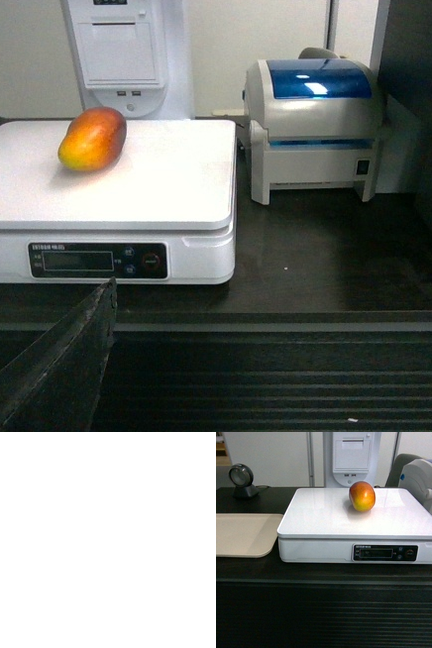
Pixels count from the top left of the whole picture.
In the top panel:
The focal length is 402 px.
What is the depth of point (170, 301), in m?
0.394
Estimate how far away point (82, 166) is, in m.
0.425
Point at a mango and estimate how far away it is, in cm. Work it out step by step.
Location: (93, 139)
Opposite edges: (67, 128), (120, 153)
Apparent size = √((120 - 67)² + (153 - 128)²) = 59 px
Real size ≈ 6.2 cm
Distance from the camera = focal length · real size / apparent size = 402 · 6.2 / 59 = 42.2 cm
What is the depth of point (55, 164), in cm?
47.3
